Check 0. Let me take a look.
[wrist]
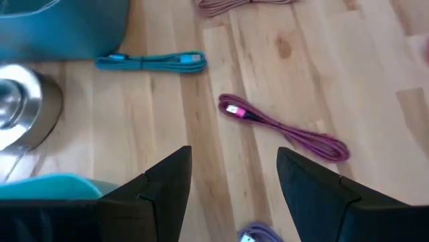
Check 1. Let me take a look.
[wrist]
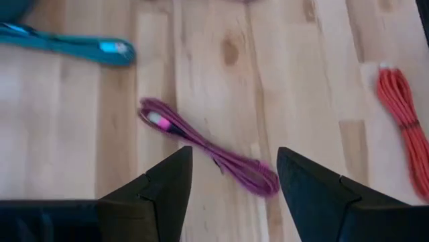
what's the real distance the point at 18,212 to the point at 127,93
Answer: It comes to 22.5 cm.
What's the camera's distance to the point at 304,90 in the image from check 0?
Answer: It's 28.7 cm away.
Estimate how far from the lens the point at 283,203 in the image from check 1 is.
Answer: Depth: 22.7 cm.
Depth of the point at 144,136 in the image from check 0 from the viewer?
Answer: Somewhere near 29.6 cm.
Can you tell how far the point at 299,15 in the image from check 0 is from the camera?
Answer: Depth: 31.7 cm.
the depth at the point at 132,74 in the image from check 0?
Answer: 32.4 cm or so.
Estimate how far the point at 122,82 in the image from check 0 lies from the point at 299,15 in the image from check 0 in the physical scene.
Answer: 28.1 cm
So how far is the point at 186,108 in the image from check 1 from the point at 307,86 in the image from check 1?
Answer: Best guess: 14.6 cm.
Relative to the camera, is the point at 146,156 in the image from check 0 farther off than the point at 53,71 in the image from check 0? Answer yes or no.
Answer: no
